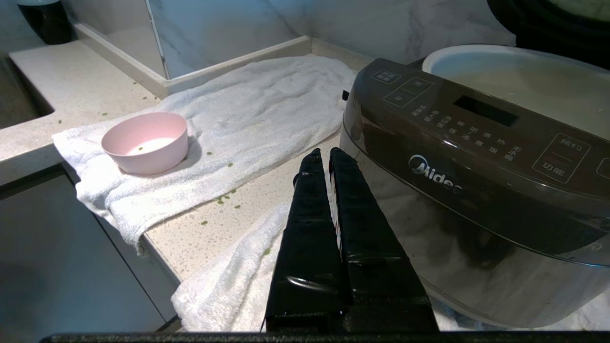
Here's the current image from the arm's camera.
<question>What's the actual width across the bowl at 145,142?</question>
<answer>approx. 0.119 m</answer>
